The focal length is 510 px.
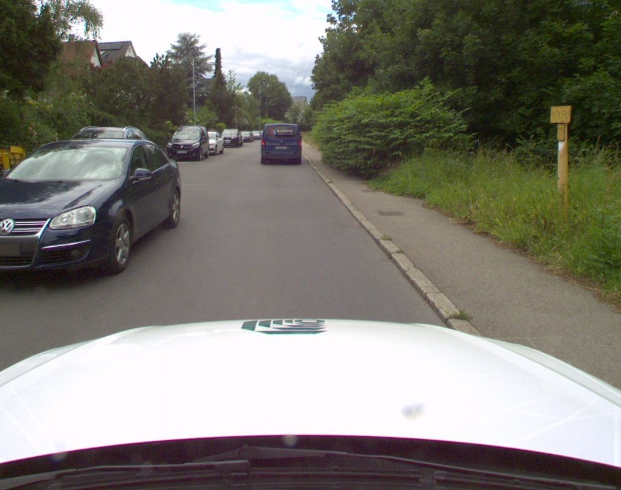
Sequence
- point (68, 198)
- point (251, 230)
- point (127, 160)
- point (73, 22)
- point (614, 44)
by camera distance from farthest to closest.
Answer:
1. point (73, 22)
2. point (614, 44)
3. point (251, 230)
4. point (127, 160)
5. point (68, 198)

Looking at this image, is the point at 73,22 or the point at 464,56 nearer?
the point at 464,56

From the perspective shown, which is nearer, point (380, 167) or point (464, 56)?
point (380, 167)

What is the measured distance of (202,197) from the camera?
11.7 metres

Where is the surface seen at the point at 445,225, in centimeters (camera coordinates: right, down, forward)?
(203, -34, 802)

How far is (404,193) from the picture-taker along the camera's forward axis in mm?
11577

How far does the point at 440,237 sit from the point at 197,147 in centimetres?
1959

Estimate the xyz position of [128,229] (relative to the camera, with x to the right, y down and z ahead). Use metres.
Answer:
(-2.14, -0.18, 5.94)

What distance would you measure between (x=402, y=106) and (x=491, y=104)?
3696mm

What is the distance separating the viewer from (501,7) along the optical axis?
612 inches

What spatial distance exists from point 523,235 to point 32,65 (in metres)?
12.3

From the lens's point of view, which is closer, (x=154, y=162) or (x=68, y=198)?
(x=68, y=198)

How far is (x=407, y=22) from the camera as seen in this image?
679 inches

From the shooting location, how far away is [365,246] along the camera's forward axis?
272 inches

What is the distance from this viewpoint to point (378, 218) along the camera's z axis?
8.63 m

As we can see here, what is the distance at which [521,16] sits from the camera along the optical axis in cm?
1555

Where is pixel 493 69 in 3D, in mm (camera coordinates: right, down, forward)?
(6190, -5815, 16786)

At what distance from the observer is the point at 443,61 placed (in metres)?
17.1

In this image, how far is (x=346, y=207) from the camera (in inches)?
404

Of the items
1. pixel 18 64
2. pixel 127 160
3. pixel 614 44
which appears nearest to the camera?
pixel 127 160

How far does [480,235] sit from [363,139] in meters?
7.12

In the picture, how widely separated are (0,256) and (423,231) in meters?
5.39

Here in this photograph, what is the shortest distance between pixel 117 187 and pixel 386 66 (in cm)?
1880
